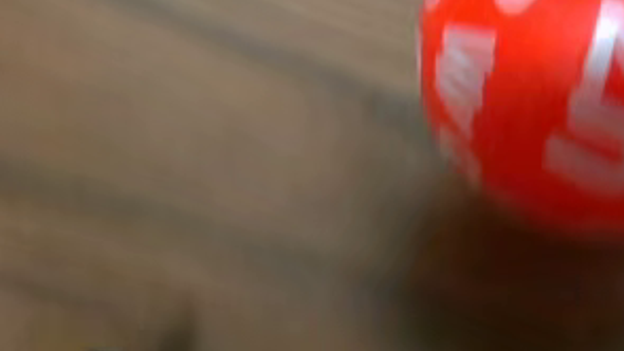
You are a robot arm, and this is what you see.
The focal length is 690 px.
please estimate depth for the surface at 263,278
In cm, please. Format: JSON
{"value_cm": 14}
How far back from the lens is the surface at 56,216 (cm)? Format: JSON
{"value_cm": 15}
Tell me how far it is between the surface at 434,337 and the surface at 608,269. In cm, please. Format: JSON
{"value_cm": 4}
